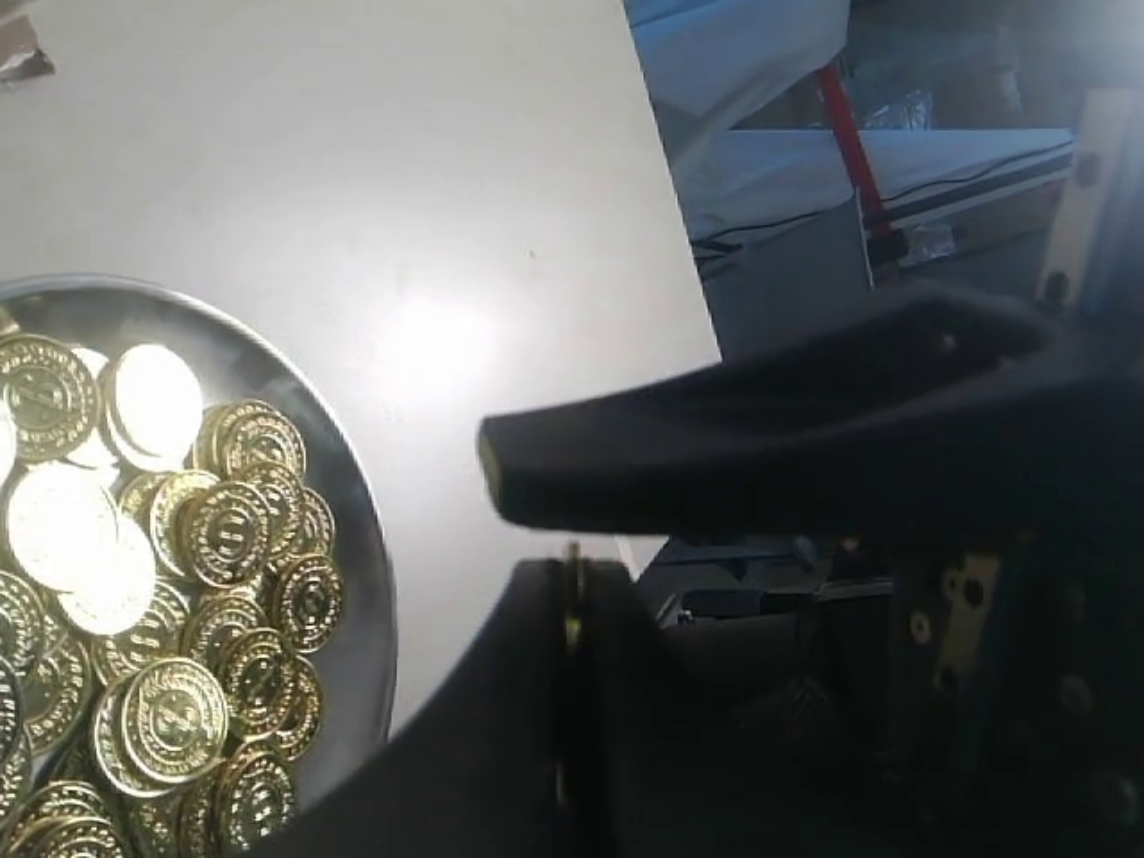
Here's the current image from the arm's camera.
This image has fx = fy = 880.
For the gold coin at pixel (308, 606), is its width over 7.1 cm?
No.
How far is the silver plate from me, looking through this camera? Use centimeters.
26.5 cm.
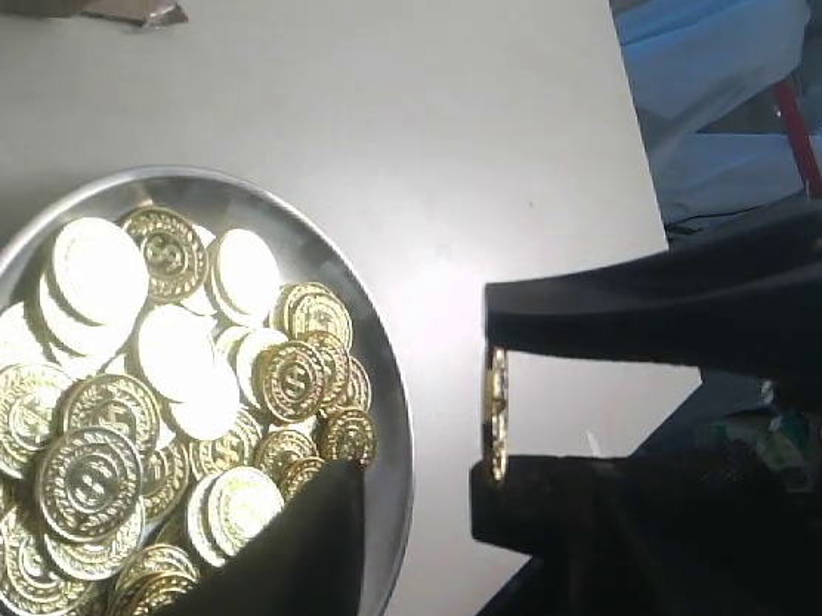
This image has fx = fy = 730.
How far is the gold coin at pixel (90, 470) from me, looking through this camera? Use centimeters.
22.4 cm.
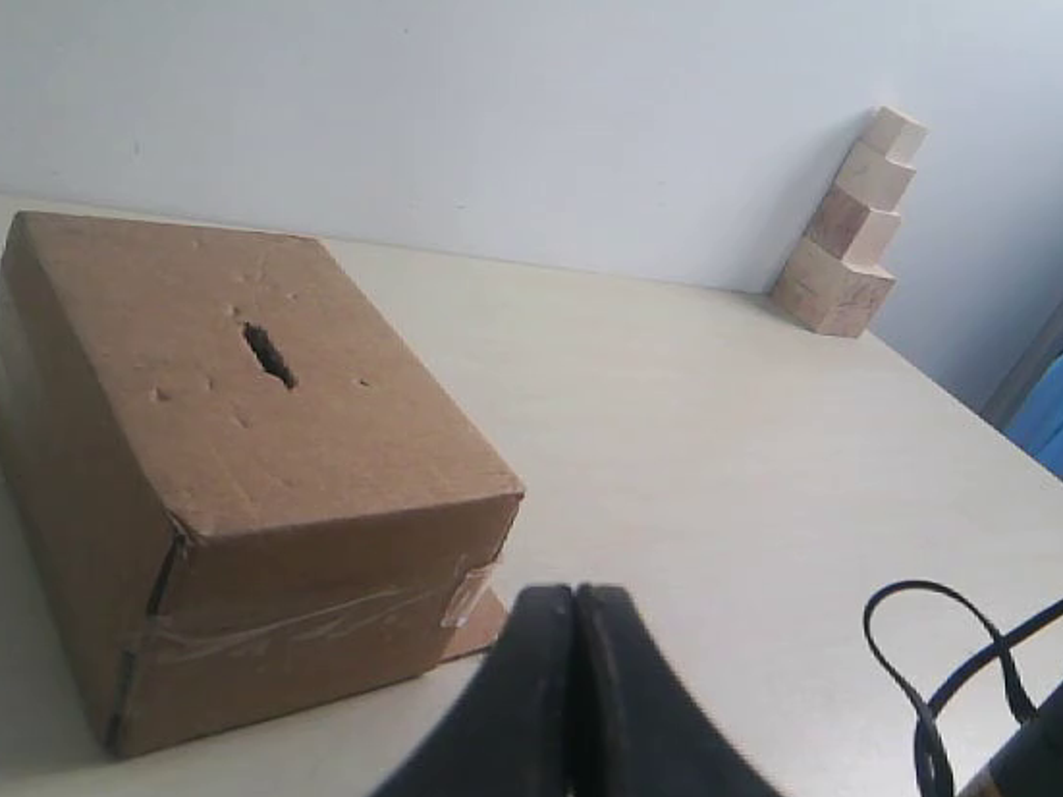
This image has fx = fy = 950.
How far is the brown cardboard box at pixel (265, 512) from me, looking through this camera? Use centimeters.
29.2 cm.
